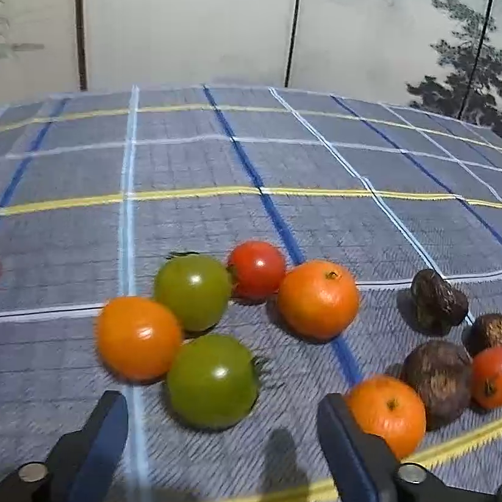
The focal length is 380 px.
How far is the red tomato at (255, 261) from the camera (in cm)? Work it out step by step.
Actual span ≈ 3.2 cm
Endpoints: (250, 240), (264, 299)
Span in pixels = √((264 - 250)² + (299 - 240)²) = 61 px
Depth = focal length × actual span / span in pixels = 380 × 3.2 / 61 = 19.9 cm
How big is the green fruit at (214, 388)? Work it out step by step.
Actual span ≈ 3.7 cm
Endpoints: (202, 336), (223, 428)
Span in pixels = √((223 - 202)² + (428 - 336)²) = 94 px
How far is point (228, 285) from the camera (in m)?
0.18
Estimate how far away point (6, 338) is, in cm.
17.5
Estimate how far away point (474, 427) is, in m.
0.15
